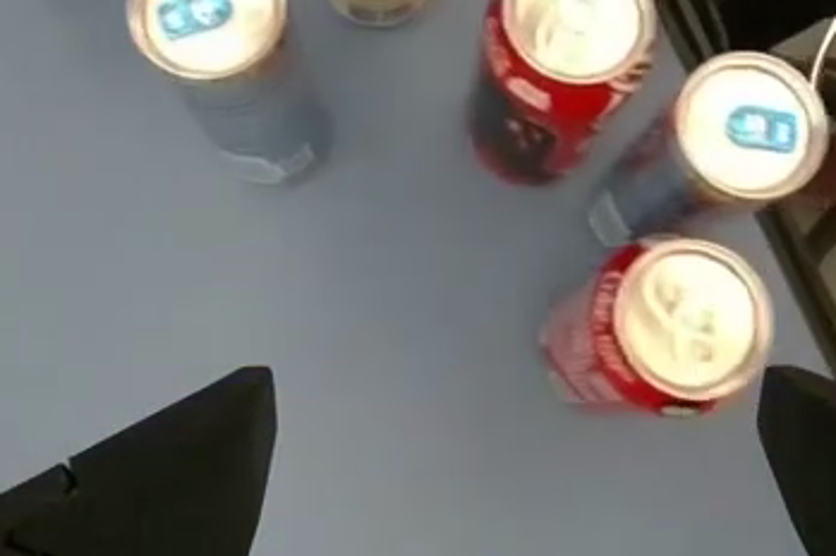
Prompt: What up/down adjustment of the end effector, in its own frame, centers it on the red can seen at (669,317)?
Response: Down by 4.9 centimetres.

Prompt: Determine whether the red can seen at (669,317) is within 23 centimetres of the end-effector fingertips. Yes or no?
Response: Yes.

